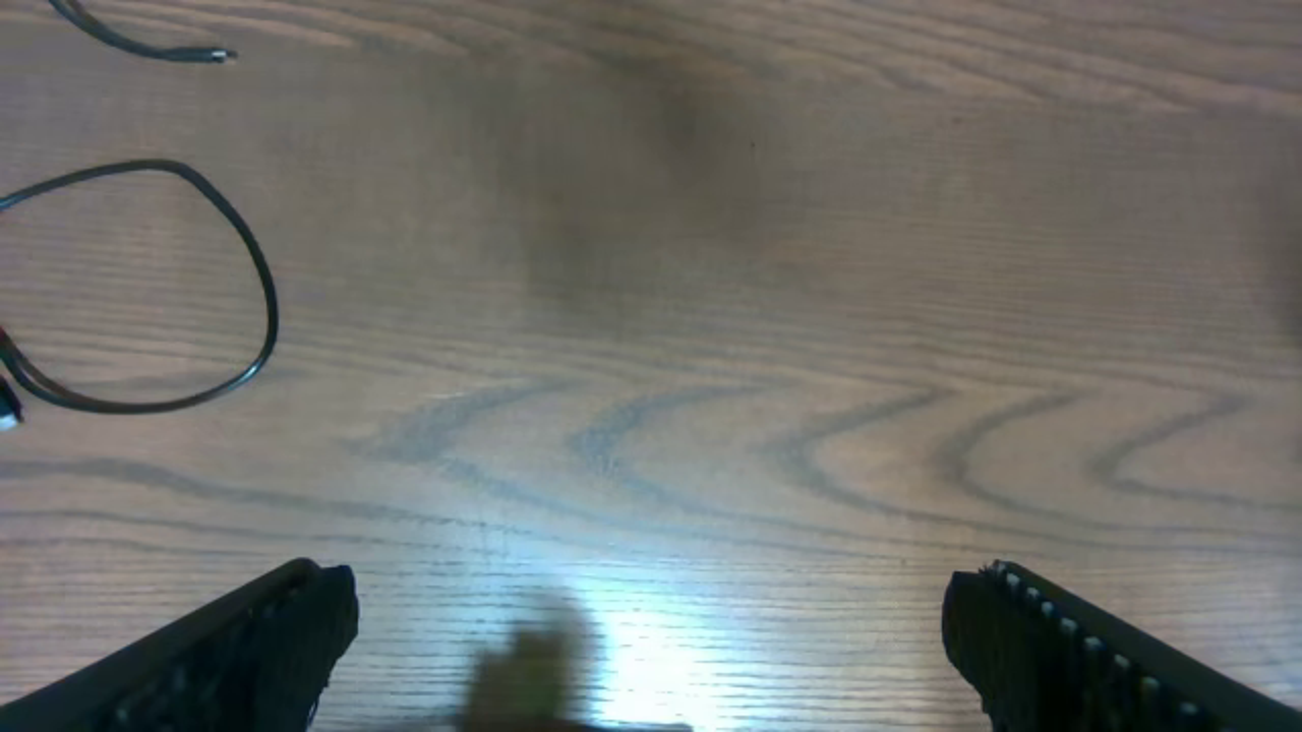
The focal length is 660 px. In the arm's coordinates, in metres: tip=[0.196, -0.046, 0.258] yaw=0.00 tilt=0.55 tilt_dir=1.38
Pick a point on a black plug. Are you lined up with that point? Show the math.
Black plug: pixel (11, 407)
Going straight down, the gripper lands at: (596, 470)
Error right in the picture: about -0.295 m
Error up in the picture: about 0.029 m
Picture right, in the arm's axes = (cos(yaw), sin(yaw)) = (cos(0.00), sin(0.00)) = (1.000, 0.000)
Picture up, in the arm's axes = (-sin(yaw), cos(yaw)) = (0.000, 1.000)
Move = error right * picture right + error up * picture up = -0.295 * (1.000, 0.000) + 0.029 * (0.000, 1.000) = (-0.295, 0.029) m
New position = tip + move = (0.196, -0.046) + (-0.295, 0.029) = (-0.099, -0.017) m
Length of the move = sqrt((-0.295)^2 + 0.029^2) = 0.296 m
Lined up (within 0.02 m)? 0.296 >= 0.02, so no
